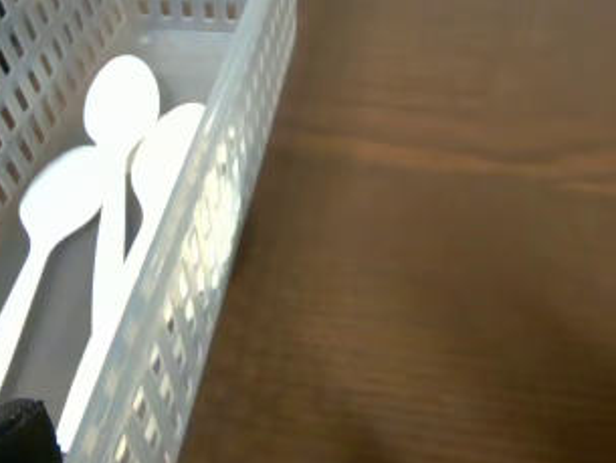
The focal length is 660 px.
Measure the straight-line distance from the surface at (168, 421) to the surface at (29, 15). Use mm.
208 mm.
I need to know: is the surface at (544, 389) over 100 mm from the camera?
Yes.
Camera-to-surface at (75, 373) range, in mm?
255 mm.
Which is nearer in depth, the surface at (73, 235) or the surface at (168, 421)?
The surface at (168, 421).
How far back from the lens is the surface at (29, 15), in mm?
311 mm.
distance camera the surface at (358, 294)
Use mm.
273 mm.
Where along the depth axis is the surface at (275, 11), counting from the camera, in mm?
294 mm.
